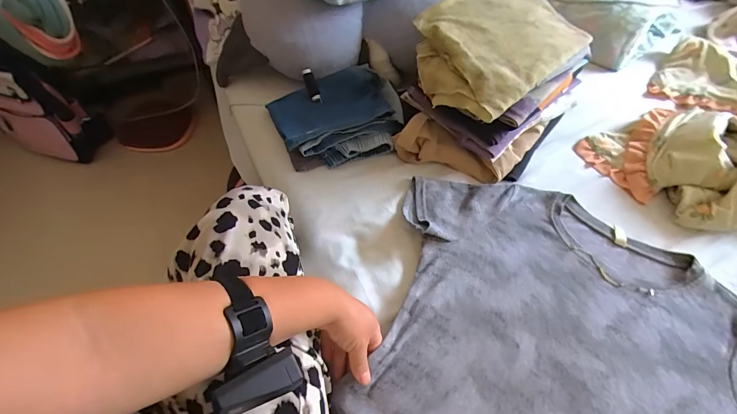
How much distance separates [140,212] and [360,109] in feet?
4.759

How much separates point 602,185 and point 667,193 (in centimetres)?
9.8

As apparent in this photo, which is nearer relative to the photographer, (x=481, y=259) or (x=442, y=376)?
(x=442, y=376)

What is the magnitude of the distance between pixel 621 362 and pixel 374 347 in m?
0.317

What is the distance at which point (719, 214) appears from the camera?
1.764 feet

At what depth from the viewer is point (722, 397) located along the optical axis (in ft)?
1.426

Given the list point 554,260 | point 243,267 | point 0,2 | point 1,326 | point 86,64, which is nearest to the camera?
point 1,326

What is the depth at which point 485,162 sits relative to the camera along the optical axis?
600 mm

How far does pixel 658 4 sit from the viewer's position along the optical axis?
32.69 inches

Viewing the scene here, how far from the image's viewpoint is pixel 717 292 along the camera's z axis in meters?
0.507

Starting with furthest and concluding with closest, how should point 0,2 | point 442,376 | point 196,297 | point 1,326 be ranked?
point 0,2
point 442,376
point 196,297
point 1,326

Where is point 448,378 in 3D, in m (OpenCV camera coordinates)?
(0.099, 0.211, 0.440)

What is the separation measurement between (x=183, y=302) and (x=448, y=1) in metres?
0.565

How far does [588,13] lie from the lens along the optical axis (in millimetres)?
805

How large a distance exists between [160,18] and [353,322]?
3.544ft

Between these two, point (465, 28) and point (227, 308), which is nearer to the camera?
point (227, 308)

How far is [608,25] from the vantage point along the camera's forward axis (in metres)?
0.778

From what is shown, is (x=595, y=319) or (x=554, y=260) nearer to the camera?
(x=595, y=319)

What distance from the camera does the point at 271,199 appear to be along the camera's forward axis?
0.456m

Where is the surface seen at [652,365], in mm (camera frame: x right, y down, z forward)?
(363, 202, 457)

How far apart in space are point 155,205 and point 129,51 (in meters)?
0.768

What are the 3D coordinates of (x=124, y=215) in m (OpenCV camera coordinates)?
(-1.107, 0.038, 1.622)

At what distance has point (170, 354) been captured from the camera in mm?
262
